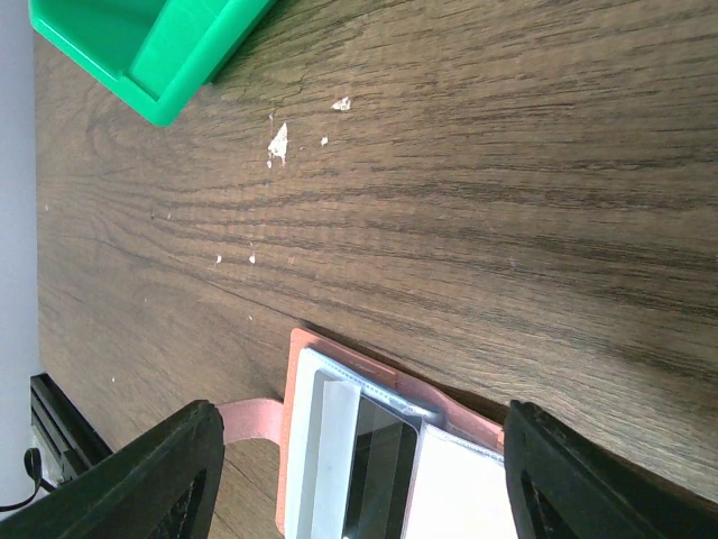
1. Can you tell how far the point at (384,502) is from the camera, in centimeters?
15.1
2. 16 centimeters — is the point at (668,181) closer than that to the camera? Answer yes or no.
yes
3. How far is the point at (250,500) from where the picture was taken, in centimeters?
23.5
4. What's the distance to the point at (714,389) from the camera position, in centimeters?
9.8
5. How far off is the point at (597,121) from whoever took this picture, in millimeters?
112
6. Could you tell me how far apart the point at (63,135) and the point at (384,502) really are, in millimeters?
486
